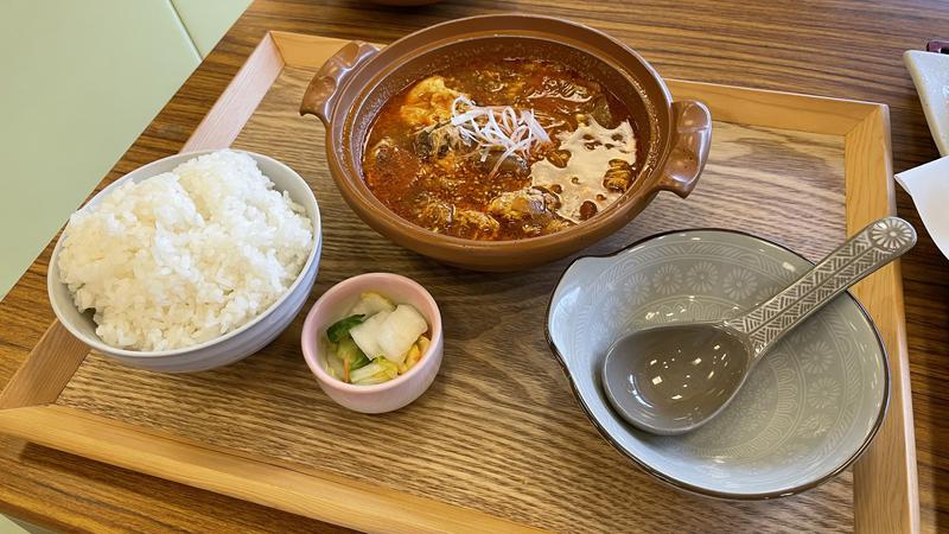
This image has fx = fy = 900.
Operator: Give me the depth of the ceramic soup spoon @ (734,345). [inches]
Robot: The distance from the camera to the ceramic soup spoon @ (734,345) is 15.8 inches.
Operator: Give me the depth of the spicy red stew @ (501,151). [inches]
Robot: The distance from the camera to the spicy red stew @ (501,151) is 18.2 inches.
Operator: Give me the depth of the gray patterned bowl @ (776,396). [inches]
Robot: The distance from the camera to the gray patterned bowl @ (776,396) is 15.4 inches.
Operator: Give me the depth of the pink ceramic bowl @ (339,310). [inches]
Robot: The distance from the camera to the pink ceramic bowl @ (339,310) is 16.8 inches.
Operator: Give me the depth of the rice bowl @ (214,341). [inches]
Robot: The distance from the camera to the rice bowl @ (214,341) is 15.2 inches.
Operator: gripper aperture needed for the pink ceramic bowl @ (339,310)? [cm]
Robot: Width-wise, the pink ceramic bowl @ (339,310) comes in at 6.3 centimetres.
